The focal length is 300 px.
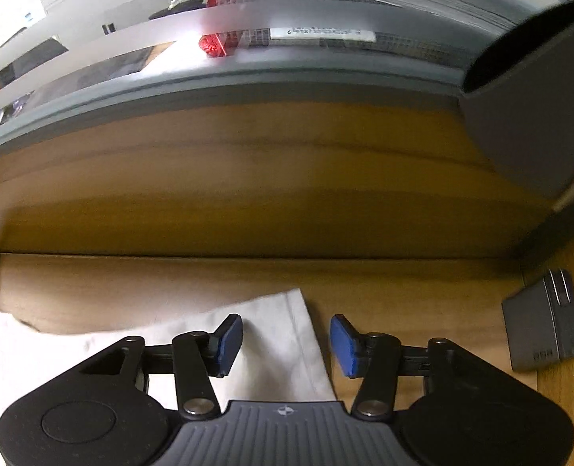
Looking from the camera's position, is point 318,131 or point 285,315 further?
point 285,315

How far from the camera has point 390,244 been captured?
17.4 centimetres

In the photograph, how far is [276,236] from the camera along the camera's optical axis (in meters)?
0.173

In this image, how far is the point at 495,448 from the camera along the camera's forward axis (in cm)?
3.1

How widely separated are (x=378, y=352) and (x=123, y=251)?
0.627 feet

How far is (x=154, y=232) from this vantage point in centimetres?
17.3

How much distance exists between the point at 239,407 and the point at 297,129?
9.2 centimetres

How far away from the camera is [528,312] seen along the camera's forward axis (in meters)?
0.134

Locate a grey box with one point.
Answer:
(545, 329)

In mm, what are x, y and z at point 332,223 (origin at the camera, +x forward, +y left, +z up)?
(160, -25, 5)

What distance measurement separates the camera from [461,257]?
0.604ft

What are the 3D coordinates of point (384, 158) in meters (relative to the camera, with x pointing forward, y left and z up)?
(0.114, -0.039, 0.031)

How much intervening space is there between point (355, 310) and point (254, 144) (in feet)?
0.378

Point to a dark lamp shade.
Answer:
(541, 103)

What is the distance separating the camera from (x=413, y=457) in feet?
0.116

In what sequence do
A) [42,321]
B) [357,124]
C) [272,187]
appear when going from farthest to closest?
[42,321], [272,187], [357,124]

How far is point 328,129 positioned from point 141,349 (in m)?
0.097

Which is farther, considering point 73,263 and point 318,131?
point 73,263

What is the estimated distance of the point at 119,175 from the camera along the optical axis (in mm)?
126
